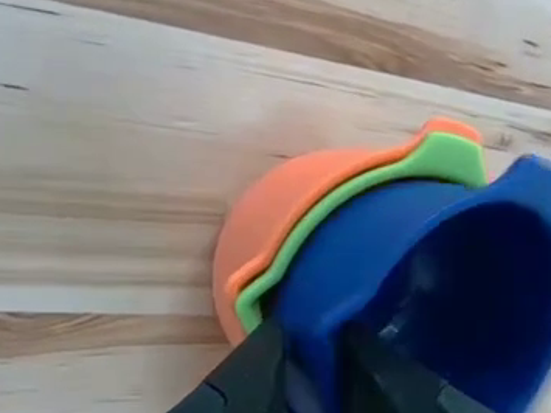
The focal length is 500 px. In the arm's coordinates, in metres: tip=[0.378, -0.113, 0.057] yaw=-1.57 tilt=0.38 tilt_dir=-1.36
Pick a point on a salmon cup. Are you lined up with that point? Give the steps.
Salmon cup: at (249, 229)
Spot straight below the gripper: (315, 343)
Offset right in the picture ≈ 0.000 m
Offset up in the picture ≈ 0.016 m
Picture right, in the arm's axes = (cos(yaw), sin(yaw)) = (cos(-1.57), sin(-1.57)) = (0.001, -1.000)
Picture up, in the arm's axes = (-sin(yaw), cos(yaw)) = (1.000, 0.001)
Move = offset right × picture right + offset up × picture up = 0.000 × (0.001, -1.000) + 0.016 × (1.000, 0.001) = (0.016, 0.000) m
New position = tip + move = (0.378, -0.113) + (0.016, 0.000) = (0.394, -0.113) m
Distance to move = √(0.016² + 0.000²) = 0.016 m
Lined up (within 0.02 m)? 0.016 < 0.02, so yes
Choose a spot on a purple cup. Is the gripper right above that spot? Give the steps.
Purple cup: at (450, 308)
Spot straight below the gripper: (315, 343)
Offset right in the picture ≈ 0.062 m
Offset up in the picture ≈ -0.011 m (measured parallel to the ground, though from here the point appears above the landing spot)
Picture right, in the arm's axes = (cos(yaw), sin(yaw)) = (cos(-1.57), sin(-1.57)) = (0.001, -1.000)
Picture up, in the arm's axes = (-sin(yaw), cos(yaw)) = (1.000, 0.001)
Move = offset right × picture right + offset up × picture up = 0.062 × (0.001, -1.000) + (-0.011) × (1.000, 0.001) = (-0.011, -0.062) m
New position = tip + move = (0.378, -0.113) + (-0.011, -0.062) = (0.367, -0.175) m
Distance to move = √((-0.011)² + (-0.062)²) = 0.063 m
Lined up (within 0.02 m)? 0.063 ≥ 0.02, so no
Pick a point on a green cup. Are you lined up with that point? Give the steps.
Green cup: at (429, 168)
Spot straight below the gripper: (315, 343)
Offset right in the picture ≈ 0.035 m
Offset up in the picture ≈ 0.035 m
Picture right, in the arm's axes = (cos(yaw), sin(yaw)) = (cos(-1.57), sin(-1.57)) = (0.001, -1.000)
Picture up, in the arm's axes = (-sin(yaw), cos(yaw)) = (1.000, 0.001)
Move = offset right × picture right + offset up × picture up = 0.035 × (0.001, -1.000) + 0.035 × (1.000, 0.001) = (0.035, -0.035) m
New position = tip + move = (0.378, -0.113) + (0.035, -0.035) = (0.413, -0.148) m
Distance to move = √(0.035² + (-0.035)²) = 0.049 m
Lined up (within 0.02 m)? 0.049 ≥ 0.02, so no
